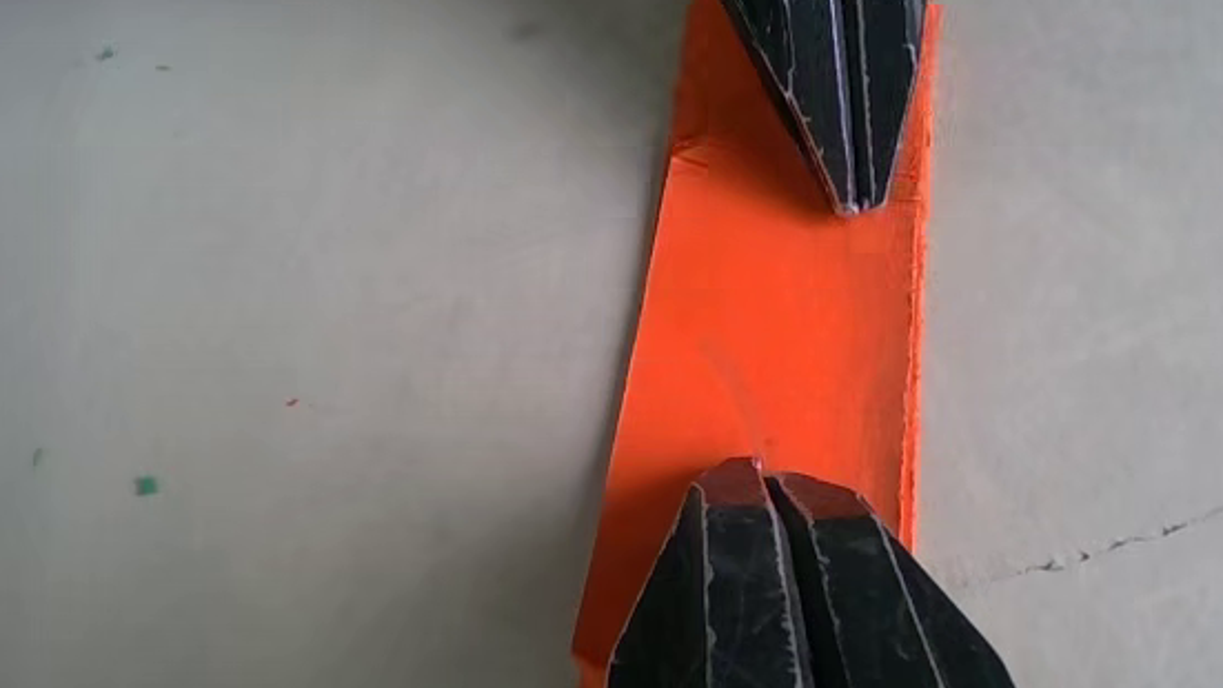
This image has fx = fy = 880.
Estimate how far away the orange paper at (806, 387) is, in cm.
11.3
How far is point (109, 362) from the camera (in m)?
0.114
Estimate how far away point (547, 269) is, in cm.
11.9
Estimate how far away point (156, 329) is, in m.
0.116
